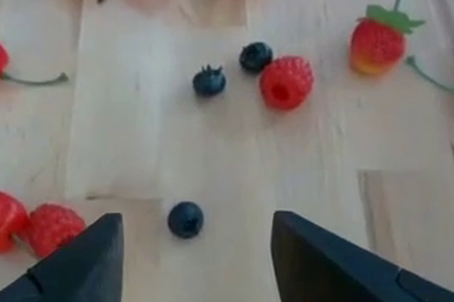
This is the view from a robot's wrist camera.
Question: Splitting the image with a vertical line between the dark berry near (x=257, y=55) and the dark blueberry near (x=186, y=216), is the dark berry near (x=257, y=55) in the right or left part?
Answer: right

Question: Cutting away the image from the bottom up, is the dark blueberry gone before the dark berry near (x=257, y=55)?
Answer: yes

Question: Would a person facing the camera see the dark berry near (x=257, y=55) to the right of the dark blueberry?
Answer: no

